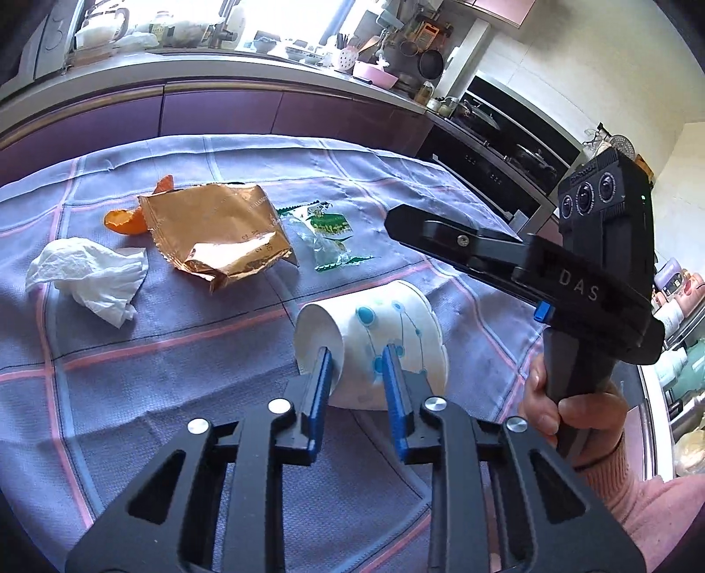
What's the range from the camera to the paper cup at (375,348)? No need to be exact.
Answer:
About 5 inches.
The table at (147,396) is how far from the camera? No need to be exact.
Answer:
About 4 inches.
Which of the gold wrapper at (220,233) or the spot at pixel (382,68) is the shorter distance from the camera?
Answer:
The gold wrapper at (220,233).
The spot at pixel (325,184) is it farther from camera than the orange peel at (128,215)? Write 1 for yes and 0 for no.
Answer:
1
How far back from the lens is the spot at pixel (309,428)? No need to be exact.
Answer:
About 3 inches.
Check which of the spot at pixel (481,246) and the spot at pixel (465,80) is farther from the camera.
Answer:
The spot at pixel (465,80).
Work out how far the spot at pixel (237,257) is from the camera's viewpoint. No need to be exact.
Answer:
About 6 inches.
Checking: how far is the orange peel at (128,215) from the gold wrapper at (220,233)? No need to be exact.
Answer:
About 3 inches.
